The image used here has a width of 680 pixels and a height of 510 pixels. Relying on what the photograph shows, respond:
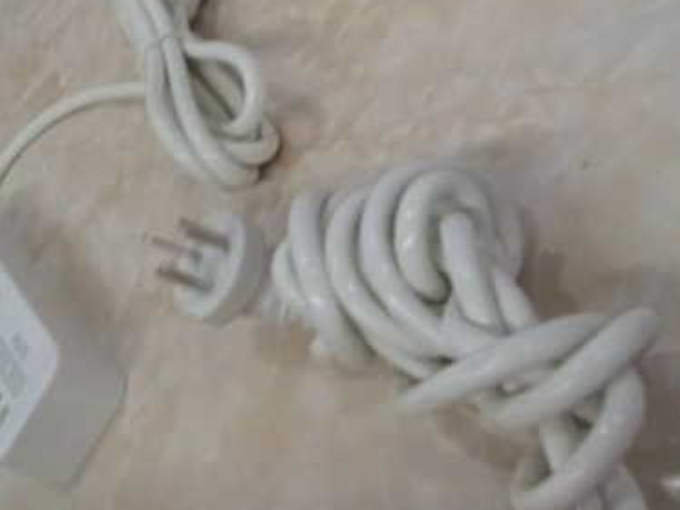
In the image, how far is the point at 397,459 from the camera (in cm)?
23.6

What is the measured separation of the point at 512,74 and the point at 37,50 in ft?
1.073

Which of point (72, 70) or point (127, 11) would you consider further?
point (72, 70)

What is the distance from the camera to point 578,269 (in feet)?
0.736

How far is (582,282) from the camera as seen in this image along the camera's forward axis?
0.222 m

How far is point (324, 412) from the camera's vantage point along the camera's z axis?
0.259 meters

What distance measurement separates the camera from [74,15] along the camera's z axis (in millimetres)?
485

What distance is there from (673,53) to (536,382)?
0.329ft

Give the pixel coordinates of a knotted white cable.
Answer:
(470, 313)

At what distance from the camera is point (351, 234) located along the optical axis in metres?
0.224

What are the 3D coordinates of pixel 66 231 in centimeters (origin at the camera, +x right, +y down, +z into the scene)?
(-11.8, -1.0, 39.4)

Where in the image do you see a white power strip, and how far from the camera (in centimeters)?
(13, 350), 32.6 centimeters

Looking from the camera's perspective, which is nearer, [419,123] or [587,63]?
[587,63]

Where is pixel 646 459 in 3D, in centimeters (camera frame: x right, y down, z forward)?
(6.6, 4.4, 19.4)

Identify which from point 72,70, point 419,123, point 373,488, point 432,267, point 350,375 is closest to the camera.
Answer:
point 432,267

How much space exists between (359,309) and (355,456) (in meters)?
0.051

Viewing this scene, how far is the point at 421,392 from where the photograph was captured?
0.200m

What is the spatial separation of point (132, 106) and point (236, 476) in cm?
19.1

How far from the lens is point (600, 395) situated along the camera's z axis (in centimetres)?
18.3
